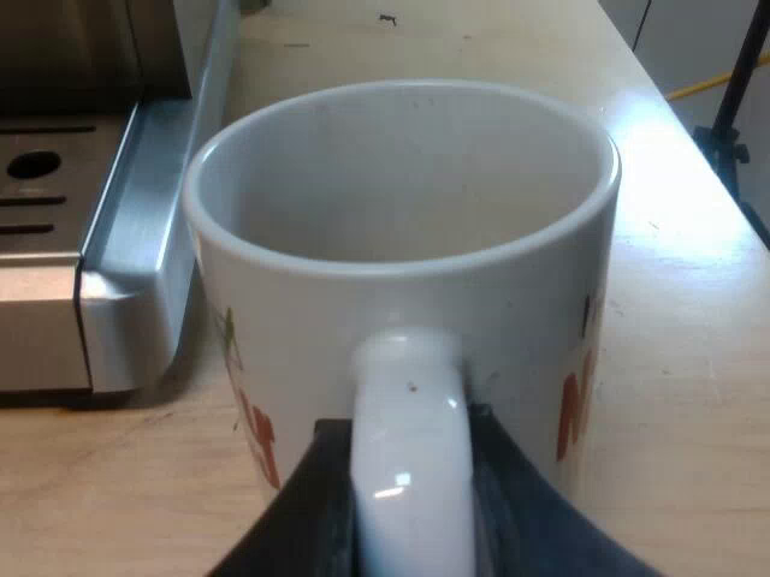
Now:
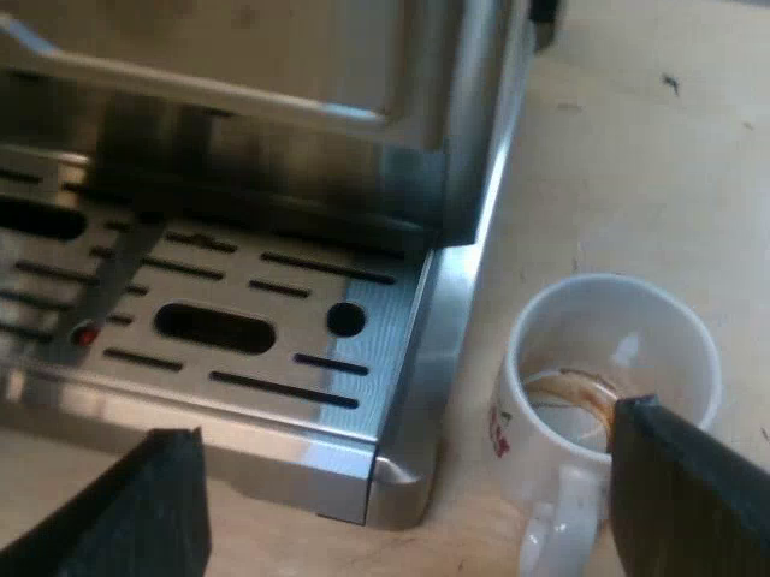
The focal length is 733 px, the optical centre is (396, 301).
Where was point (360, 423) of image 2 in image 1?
[57, 244]
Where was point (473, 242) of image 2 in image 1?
[189, 97]
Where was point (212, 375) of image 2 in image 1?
out of view
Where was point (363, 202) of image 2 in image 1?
[47, 61]
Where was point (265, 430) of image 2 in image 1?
out of view
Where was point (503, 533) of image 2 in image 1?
hidden
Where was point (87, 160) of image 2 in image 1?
out of view
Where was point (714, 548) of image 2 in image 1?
on the gripper
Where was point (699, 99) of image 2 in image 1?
[420, 26]
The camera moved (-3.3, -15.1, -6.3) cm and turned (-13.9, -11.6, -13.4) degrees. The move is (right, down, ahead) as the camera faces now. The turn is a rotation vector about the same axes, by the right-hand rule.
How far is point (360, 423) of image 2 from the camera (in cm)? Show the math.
In image 1: (57, 244)
Lens distortion: small
Corrected for the turn = (57, 244) rotated by (13.9, 11.6, 13.4) degrees = (251, 8)
Shift in y = 8 - 423 = -415 px
Pixels from centre = 8 - 301 = -293 px
Depth = (focal length · move down - pixels from centre · move ahead) / shift = (733 · (-15.1) - (-293) · (-6.3)) / (-415) = (-11068.3 - 1845.9) / (-415) = -12914.2 / (-415) = 31.1 cm
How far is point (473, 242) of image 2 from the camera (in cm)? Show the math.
In image 1: (189, 97)
Lens distortion: small
Corrected for the turn = (189, 97) rotated by (13.9, 11.6, 13.4) degrees = (406, -132)
Shift in y = -132 - 242 = -374 px
Pixels from centre = -132 - 301 = -433 px
Depth = (focal length · move down - pixels from centre · move ahead) / shift = (733 · (-15.1) - (-433) · (-6.3)) / (-374) = (-11068.3 - 2727.9) / (-374) = -13796.2 / (-374) = 36.9 cm
